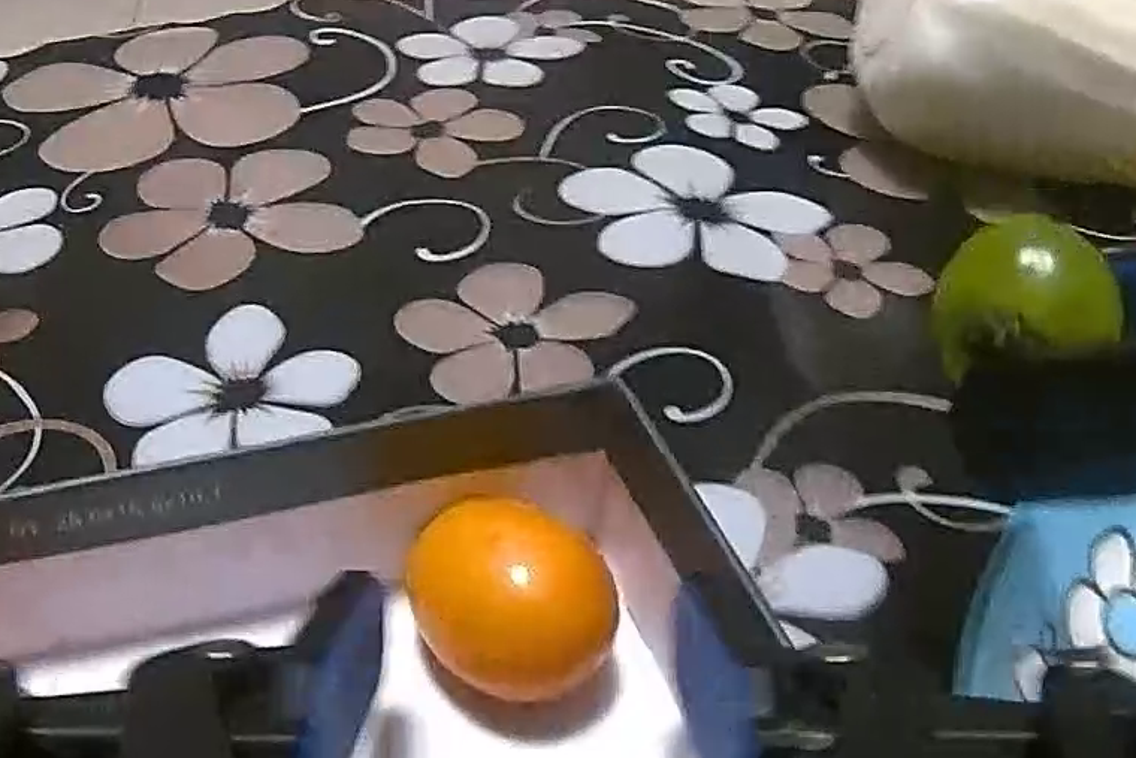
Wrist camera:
In camera coordinates, the dark-rimmed box @ [177, 509] has a depth of eighteen centimetres.
Out of the blue plate @ [1118, 598] and the orange fruit @ [516, 621], the one further from the camera is the blue plate.
From the image, the width of the orange fruit @ [516, 621] is estimated at three centimetres.
The real-world distance between the dark-rimmed box @ [177, 509] and the blue plate @ [1118, 598] is approximately eighteen centimetres.
